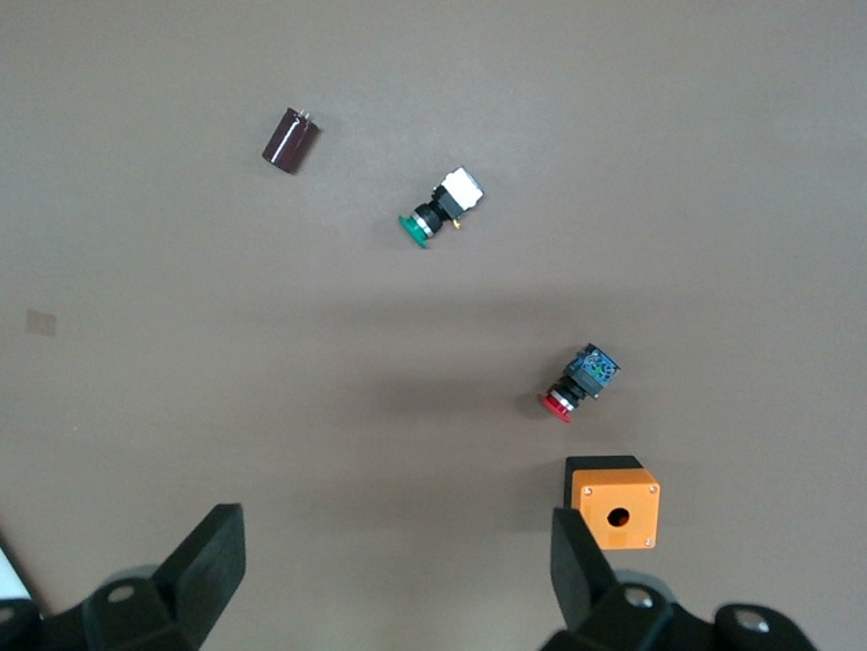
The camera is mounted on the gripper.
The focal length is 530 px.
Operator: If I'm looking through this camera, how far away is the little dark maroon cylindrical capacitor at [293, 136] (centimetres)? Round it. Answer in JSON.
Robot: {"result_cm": 47}
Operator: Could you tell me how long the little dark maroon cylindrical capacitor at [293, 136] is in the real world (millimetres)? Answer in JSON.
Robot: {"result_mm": 53}
